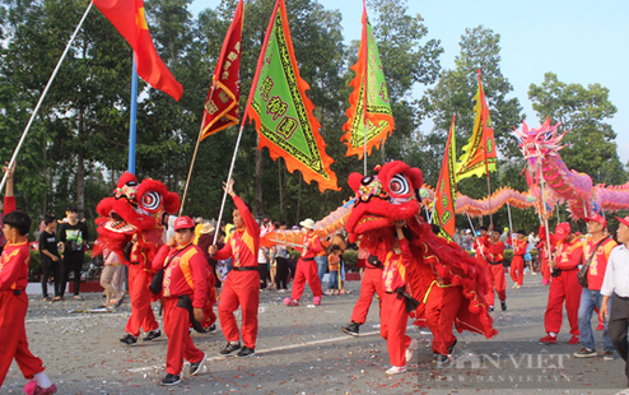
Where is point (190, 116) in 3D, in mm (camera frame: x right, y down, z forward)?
(-5479, -3575, 25154)

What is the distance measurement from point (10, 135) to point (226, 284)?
16.0 m

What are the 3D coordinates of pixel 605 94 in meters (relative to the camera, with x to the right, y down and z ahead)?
(22.80, -8.04, 44.36)

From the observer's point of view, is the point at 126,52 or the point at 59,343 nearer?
the point at 59,343

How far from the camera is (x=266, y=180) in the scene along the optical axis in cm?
3313

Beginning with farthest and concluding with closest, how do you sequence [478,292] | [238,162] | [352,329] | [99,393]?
[238,162], [352,329], [478,292], [99,393]

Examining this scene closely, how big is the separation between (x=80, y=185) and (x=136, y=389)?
19834 millimetres

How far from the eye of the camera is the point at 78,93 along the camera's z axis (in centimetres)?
2252

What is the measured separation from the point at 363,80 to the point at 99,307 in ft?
21.7

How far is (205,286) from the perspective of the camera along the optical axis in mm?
5581

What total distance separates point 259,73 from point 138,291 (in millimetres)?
3264

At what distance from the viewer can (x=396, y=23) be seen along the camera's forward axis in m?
31.8

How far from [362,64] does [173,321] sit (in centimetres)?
735

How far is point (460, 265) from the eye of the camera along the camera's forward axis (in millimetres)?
6467

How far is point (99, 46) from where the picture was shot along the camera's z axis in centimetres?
2261

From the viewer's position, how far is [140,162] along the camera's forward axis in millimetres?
24453

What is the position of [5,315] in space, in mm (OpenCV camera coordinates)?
(-2502, 953, 4680)

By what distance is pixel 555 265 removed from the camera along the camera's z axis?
7.66m

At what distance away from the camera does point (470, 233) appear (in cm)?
2037

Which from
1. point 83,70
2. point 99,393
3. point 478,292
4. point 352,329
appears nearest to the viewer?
point 99,393

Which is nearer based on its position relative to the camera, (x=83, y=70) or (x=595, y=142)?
(x=83, y=70)

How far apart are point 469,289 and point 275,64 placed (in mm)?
4053
